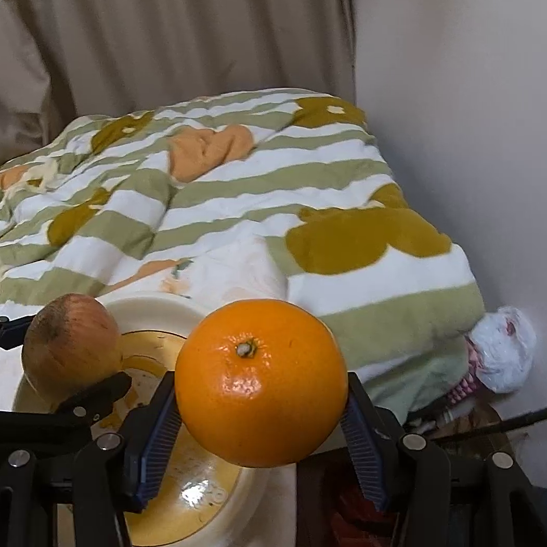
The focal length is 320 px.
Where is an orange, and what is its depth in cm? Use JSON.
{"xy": [259, 372], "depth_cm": 8.6}
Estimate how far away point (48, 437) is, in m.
0.117
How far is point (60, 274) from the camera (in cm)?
46.6
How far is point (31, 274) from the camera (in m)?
0.575
